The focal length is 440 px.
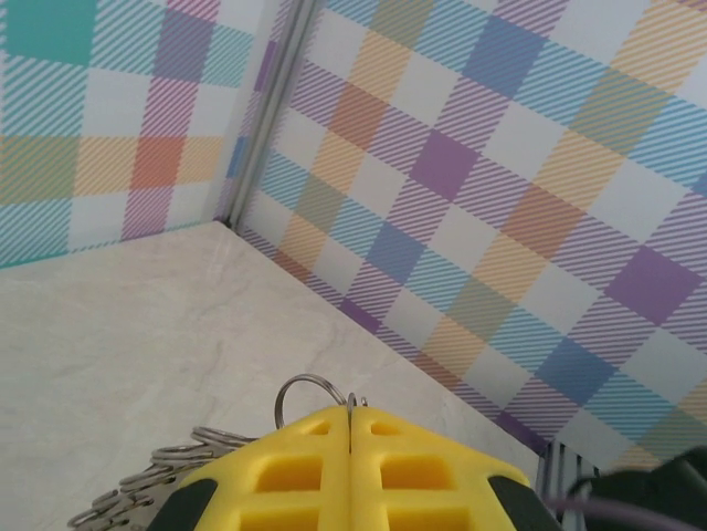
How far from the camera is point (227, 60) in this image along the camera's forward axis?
2.226 ft

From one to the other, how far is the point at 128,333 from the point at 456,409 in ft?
1.598

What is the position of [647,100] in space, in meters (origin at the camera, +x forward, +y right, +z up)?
(0.562, 0.394, 0.218)

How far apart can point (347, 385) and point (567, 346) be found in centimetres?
35.6

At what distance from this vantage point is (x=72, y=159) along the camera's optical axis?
0.556 m

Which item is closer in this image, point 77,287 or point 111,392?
point 111,392

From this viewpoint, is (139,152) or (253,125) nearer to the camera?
(139,152)

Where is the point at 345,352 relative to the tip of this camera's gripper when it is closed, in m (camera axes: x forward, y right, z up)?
(0.592, -0.004, -0.099)

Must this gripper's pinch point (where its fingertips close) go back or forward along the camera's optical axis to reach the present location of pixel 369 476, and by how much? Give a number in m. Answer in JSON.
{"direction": "back", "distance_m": 0.029}

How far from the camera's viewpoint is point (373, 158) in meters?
0.759

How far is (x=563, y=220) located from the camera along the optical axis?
0.644 meters

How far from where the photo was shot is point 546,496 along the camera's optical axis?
0.603 metres

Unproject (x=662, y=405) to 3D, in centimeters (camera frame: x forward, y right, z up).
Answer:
(64.1, 47.0, -20.7)

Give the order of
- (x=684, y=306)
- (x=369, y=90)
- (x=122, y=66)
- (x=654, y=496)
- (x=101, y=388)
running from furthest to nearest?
1. (x=369, y=90)
2. (x=684, y=306)
3. (x=122, y=66)
4. (x=101, y=388)
5. (x=654, y=496)

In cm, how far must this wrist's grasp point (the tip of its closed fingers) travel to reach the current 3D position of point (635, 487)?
22.4

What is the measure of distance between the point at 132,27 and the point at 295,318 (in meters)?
0.453

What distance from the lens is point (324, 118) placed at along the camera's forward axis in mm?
783

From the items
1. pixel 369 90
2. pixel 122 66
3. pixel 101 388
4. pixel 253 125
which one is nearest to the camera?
pixel 101 388

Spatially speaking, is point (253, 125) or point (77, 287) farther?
point (253, 125)

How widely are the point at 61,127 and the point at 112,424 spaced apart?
35.6 centimetres

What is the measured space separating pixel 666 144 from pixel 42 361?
79.6cm

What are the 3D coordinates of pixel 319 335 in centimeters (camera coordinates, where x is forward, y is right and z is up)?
(69.3, -4.4, -10.9)

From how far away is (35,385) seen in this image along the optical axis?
43.1cm

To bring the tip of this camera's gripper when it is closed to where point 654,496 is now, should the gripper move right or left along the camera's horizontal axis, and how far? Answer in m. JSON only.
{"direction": "right", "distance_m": 0.160}

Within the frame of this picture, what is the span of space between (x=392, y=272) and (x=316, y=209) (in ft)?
0.628

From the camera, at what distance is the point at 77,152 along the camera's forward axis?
556mm

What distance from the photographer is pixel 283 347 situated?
63.1 cm
